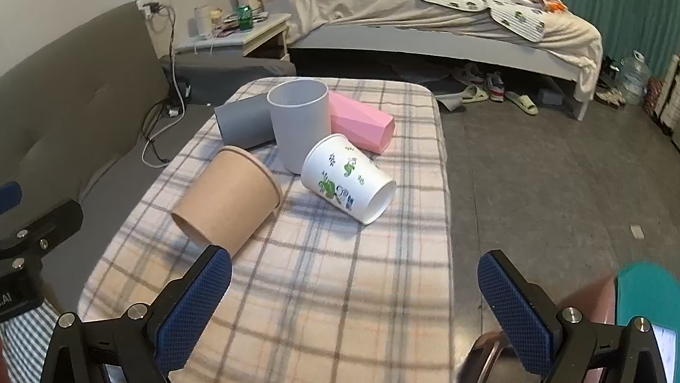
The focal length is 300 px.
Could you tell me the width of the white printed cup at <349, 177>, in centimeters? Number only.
5.9
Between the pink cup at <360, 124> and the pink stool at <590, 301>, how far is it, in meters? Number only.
0.405
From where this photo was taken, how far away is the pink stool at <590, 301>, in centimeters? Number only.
27.2
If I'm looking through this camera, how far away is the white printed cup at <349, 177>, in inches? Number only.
11.2
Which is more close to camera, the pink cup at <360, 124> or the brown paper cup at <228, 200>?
brown paper cup
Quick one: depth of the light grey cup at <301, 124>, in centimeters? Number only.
31.8
